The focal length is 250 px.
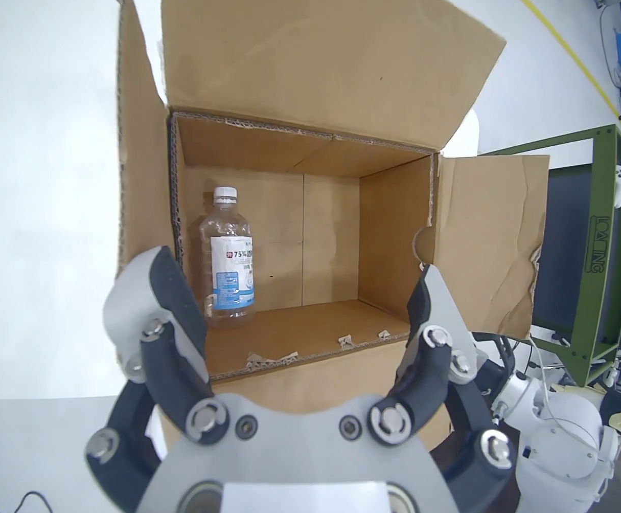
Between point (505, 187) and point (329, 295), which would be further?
point (329, 295)

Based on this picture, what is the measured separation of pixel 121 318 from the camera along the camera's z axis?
81 mm

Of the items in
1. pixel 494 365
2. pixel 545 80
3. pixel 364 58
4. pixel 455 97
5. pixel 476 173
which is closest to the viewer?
pixel 364 58

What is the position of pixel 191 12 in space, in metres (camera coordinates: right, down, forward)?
(-0.072, -0.148, 0.134)

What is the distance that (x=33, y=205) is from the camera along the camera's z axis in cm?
26.0

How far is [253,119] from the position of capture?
0.213 metres

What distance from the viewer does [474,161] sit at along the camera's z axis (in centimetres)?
29.9

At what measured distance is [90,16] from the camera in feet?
0.859

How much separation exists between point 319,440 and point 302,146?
270 mm

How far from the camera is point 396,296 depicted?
14.88 inches

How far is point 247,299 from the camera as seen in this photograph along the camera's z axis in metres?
0.312

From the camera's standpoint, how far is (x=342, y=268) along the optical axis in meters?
0.437

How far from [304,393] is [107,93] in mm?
431

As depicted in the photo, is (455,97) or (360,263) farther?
(360,263)

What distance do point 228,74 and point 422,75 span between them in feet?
0.562

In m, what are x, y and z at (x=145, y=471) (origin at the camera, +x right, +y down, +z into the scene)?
(-0.044, 0.057, 0.058)

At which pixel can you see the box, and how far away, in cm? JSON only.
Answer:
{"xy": [391, 228], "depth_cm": 37.8}

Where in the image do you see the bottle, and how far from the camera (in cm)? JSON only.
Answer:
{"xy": [228, 259], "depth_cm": 29.3}

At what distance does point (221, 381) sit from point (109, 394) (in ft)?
0.773
